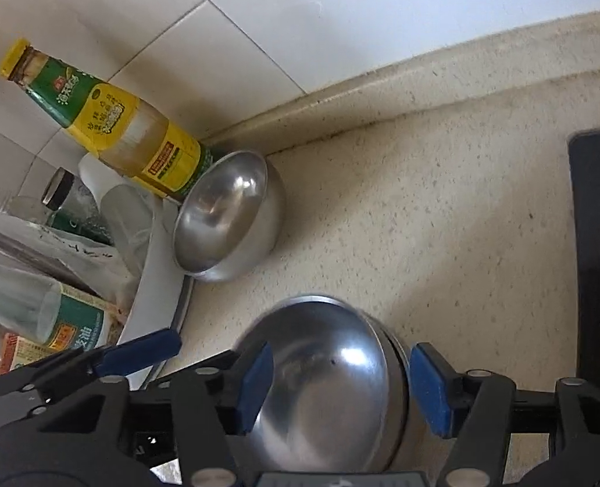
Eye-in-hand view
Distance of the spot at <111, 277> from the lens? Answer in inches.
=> 16.0 in.
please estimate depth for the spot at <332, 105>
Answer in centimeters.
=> 34.9 cm.
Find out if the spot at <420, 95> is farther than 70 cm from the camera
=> No
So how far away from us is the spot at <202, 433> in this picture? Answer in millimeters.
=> Depth: 70 mm.
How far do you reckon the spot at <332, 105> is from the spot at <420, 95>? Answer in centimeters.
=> roughly 7.5 cm
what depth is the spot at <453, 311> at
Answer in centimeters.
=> 24.1 cm or so.
